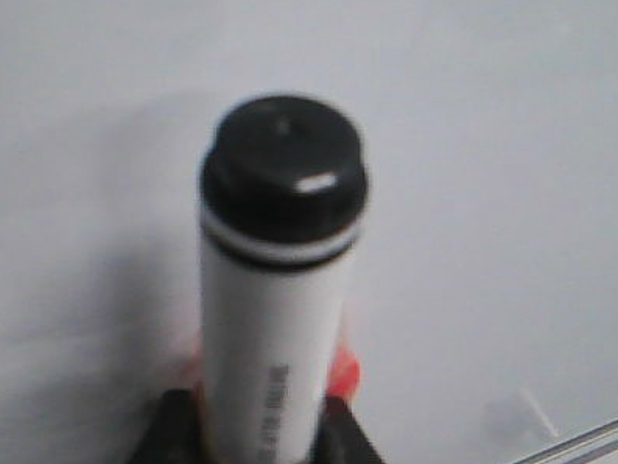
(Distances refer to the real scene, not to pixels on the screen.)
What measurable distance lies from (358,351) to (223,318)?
0.063 metres

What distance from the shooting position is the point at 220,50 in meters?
0.075

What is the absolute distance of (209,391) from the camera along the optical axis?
0.293 ft

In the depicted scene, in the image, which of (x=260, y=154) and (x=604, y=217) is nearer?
(x=260, y=154)

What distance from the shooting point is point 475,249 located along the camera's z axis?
0.126 meters

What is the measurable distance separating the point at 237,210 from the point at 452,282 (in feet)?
0.241

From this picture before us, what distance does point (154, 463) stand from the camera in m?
0.089

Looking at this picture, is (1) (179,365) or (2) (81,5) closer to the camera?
(2) (81,5)

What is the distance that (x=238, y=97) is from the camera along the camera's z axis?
8.1 cm

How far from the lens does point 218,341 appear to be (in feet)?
0.260

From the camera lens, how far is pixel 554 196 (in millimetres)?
125

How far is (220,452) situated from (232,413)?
0.036 feet

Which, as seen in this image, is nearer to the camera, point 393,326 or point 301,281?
point 301,281

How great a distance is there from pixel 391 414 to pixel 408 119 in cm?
8.6

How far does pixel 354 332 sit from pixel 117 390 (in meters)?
0.041

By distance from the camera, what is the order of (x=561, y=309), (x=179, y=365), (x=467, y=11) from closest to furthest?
(x=467, y=11) → (x=179, y=365) → (x=561, y=309)

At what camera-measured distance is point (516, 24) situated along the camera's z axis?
0.091 metres

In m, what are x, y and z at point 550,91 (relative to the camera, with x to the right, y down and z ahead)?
(0.031, -0.018, 0.103)

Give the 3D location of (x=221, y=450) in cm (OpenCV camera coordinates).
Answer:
(-1.1, 2.7, 9.4)

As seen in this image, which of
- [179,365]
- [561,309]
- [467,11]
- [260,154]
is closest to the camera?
[260,154]

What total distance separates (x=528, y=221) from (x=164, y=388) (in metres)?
0.064

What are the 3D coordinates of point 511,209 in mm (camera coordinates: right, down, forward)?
(31, -4, 122)

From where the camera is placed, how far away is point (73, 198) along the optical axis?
0.080 m
